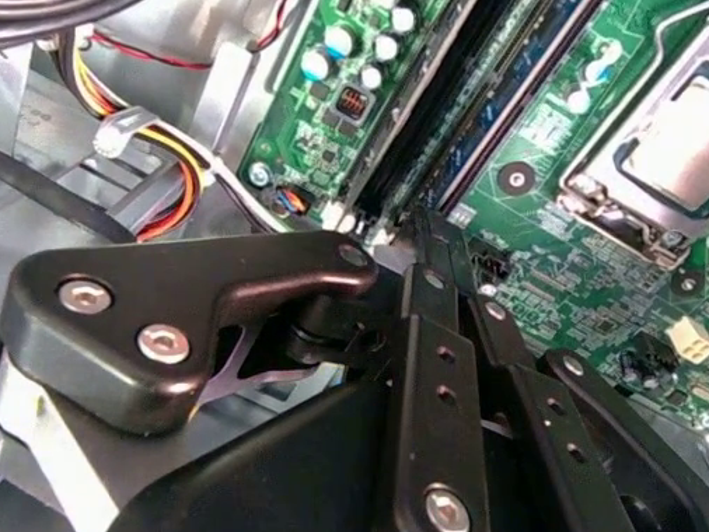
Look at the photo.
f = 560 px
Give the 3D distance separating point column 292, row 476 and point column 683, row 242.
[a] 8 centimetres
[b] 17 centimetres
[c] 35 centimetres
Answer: [b]
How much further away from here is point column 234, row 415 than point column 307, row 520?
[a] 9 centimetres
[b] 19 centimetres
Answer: [b]
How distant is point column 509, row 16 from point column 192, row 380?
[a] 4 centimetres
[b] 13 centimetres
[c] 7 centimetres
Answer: [b]
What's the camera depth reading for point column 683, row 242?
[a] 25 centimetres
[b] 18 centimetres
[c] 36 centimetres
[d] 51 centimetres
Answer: [b]
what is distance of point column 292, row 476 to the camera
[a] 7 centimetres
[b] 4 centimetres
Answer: [a]
